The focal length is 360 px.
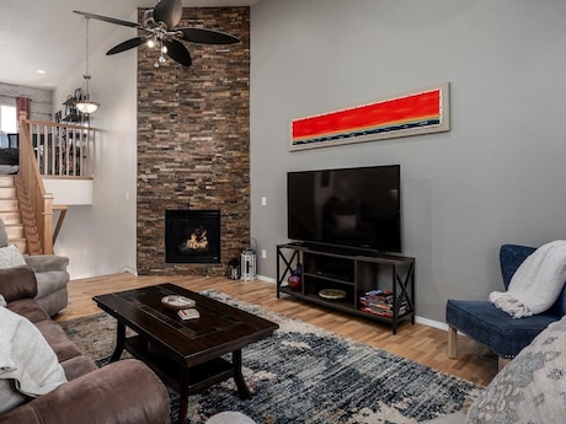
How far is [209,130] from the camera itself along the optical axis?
198 inches

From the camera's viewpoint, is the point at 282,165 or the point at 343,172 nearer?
the point at 343,172

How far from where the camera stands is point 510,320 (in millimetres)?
2457

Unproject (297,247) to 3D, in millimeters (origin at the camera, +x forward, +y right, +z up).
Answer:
(4001, 130, -382)

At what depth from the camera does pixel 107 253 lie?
5.71m

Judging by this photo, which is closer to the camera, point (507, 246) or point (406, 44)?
point (507, 246)

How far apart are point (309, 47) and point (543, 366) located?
418 cm

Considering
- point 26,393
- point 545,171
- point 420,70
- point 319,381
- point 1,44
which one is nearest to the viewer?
point 26,393

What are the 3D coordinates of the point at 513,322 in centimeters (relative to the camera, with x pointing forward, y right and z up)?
(241, 137, -66)

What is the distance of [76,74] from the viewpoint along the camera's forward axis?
7217mm

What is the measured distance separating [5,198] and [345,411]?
5936 millimetres

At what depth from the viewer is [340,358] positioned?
2.70 meters

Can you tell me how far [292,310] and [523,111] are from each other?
2.62 m

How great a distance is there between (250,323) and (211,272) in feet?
10.2

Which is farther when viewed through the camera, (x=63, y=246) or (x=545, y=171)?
(x=63, y=246)

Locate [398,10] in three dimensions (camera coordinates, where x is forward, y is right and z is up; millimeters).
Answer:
(3551, 1097, 1971)

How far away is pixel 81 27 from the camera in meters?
5.37

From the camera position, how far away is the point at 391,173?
3435 millimetres

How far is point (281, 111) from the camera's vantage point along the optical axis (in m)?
4.68

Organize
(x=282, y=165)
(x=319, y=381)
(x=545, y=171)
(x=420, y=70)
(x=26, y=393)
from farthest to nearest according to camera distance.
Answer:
1. (x=282, y=165)
2. (x=420, y=70)
3. (x=545, y=171)
4. (x=319, y=381)
5. (x=26, y=393)

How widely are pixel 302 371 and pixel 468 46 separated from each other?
2916 millimetres

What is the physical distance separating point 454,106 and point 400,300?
175cm

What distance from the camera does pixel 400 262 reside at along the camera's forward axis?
10.9 ft
